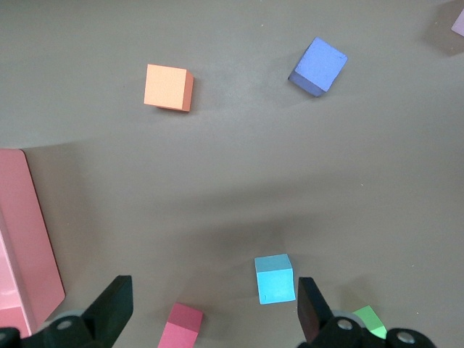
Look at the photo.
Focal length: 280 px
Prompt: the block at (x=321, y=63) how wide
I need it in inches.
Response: 2.3 in

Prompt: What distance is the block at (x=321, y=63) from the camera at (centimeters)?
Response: 41.7 cm

